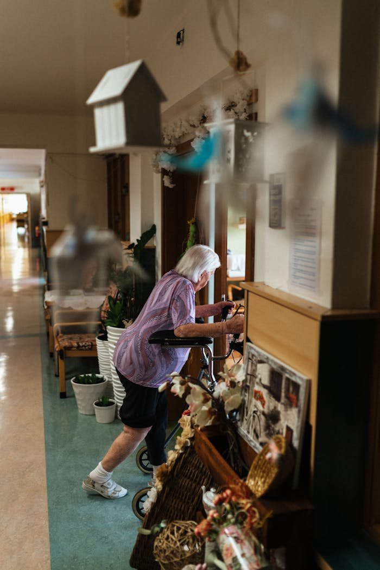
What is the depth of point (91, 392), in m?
4.281
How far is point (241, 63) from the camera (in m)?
1.106
